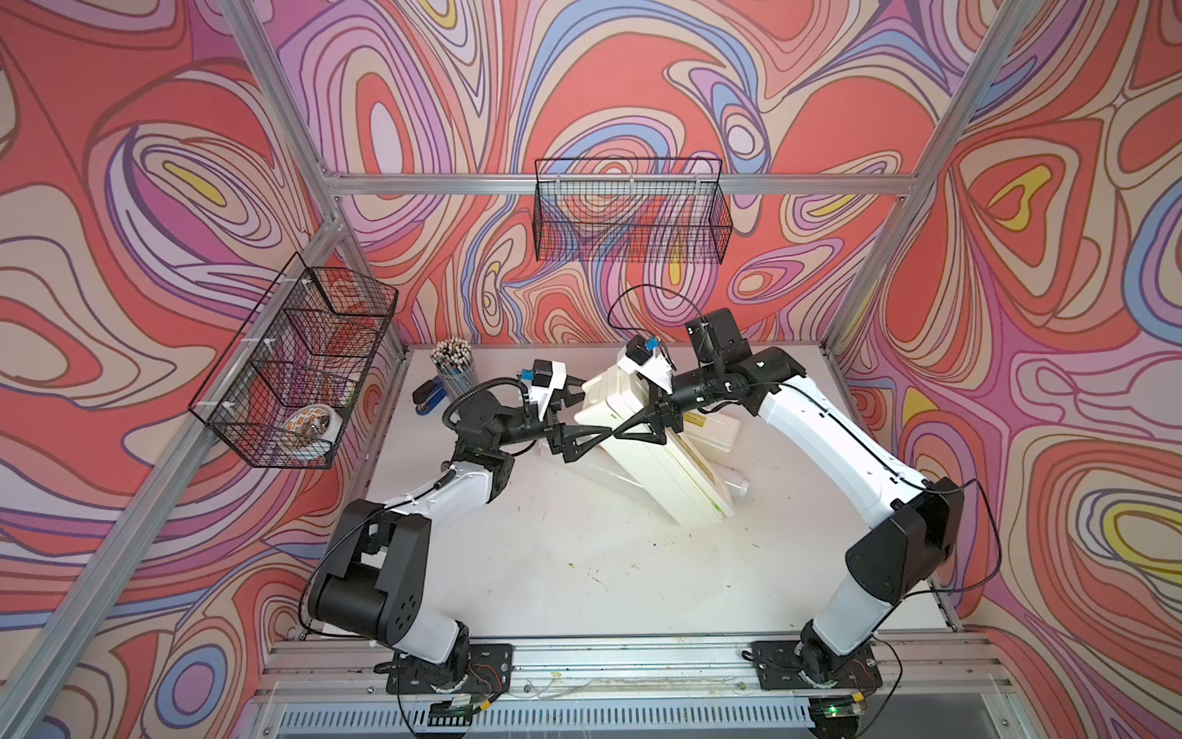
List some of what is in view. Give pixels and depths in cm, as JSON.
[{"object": "blue stapler", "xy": [425, 394], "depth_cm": 106.6}, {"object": "pencil cup", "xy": [452, 359], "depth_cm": 95.0}, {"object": "tape roll in basket", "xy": [319, 422], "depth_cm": 74.3}]
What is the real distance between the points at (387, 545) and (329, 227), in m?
0.740
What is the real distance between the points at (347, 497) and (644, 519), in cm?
65.6
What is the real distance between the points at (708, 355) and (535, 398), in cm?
26.0
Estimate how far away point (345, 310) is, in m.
1.012
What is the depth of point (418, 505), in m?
0.509
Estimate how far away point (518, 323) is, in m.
1.212
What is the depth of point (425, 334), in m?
1.231
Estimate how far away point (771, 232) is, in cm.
102.6
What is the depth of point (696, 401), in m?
0.653
